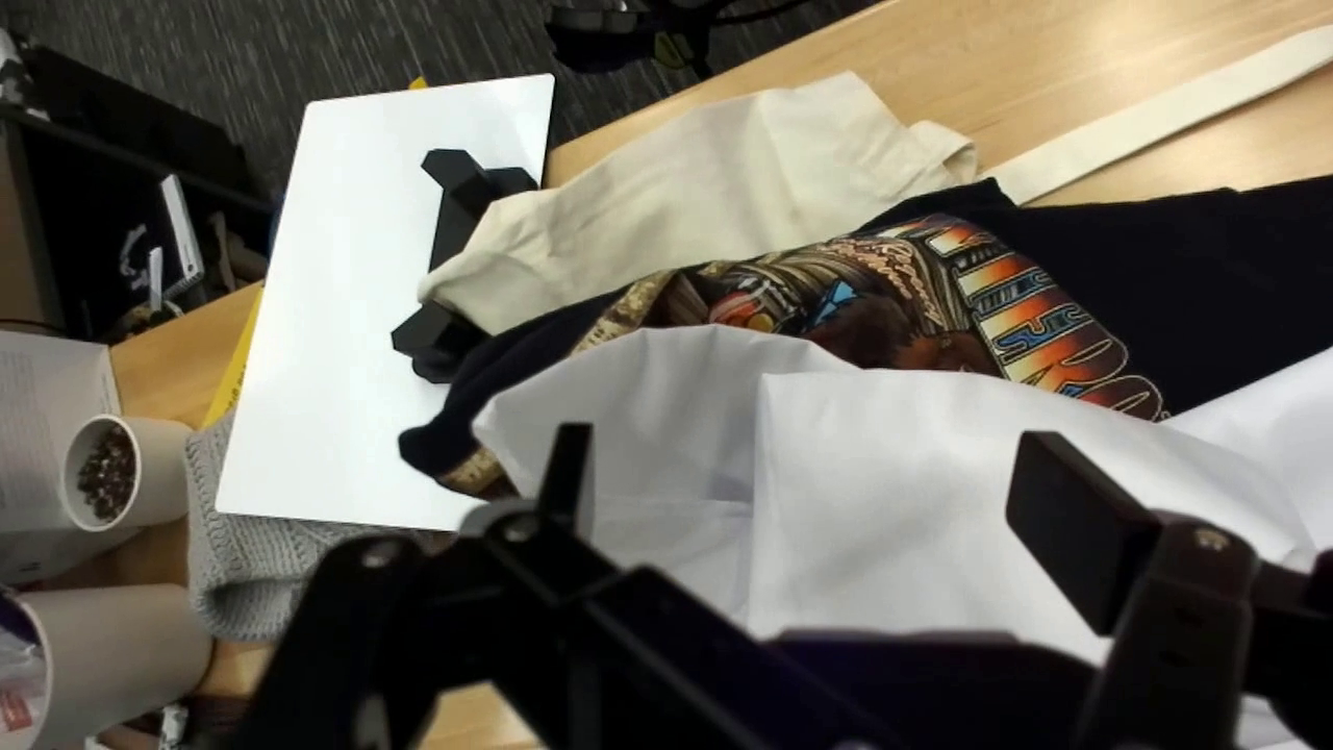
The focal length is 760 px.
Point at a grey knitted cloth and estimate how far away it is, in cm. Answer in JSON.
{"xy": [256, 555], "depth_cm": 48.8}
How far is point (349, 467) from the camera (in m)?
0.460
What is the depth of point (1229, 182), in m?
0.352
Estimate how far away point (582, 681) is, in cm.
9.4
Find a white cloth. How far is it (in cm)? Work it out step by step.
Position in the image: (775, 168)
Endpoints: (442, 264), (935, 124)
Size in pixels = √((935 − 442)² + (264 − 124)²) = 512 px
Physical size ≈ 26.2 cm
Distance = focal length × physical size ÷ size in pixels = 760 × 26.2 ÷ 512 = 38.9 cm
